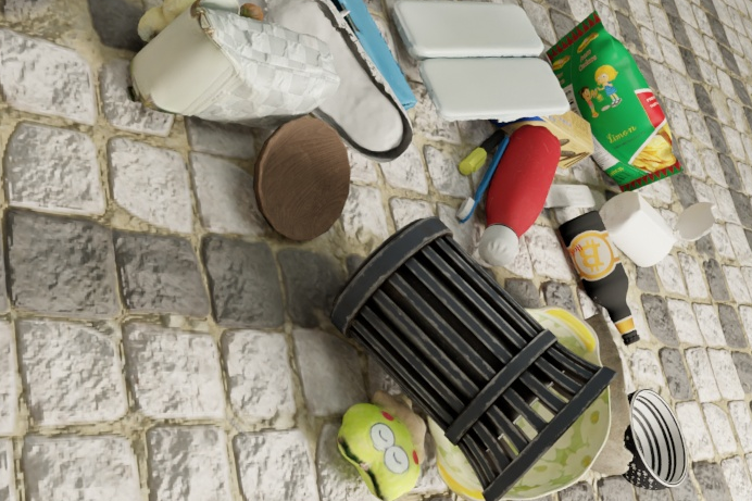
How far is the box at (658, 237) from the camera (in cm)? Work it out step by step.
Edges: (600, 209), (712, 227)
True size parallel to the image plane ≈ 16.4 cm
Apparent size = sqrt((712 - 600)^2 + (227 - 209)^2) = 113 px
Focal length ≈ 1000 px
Depth = focal length * true size / apparent size = 1000 * 16.4 / 113 = 145.1 cm
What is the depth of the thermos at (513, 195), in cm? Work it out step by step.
Edges: (541, 125), (492, 266)
True size parallel to the image plane ≈ 18.4 cm
Apparent size = sqrt((541 - 492)^2 + (266 - 125)^2) = 149 px
Depth = focal length * true size / apparent size = 1000 * 18.4 / 149 = 123.5 cm
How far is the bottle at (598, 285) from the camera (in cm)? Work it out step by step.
Edges: (575, 217), (632, 343)
True size parallel to the image plane ≈ 18.5 cm
Apparent size = sqrt((632 - 575)^2 + (343 - 217)^2) = 138 px
Depth = focal length * true size / apparent size = 1000 * 18.5 / 138 = 134.1 cm
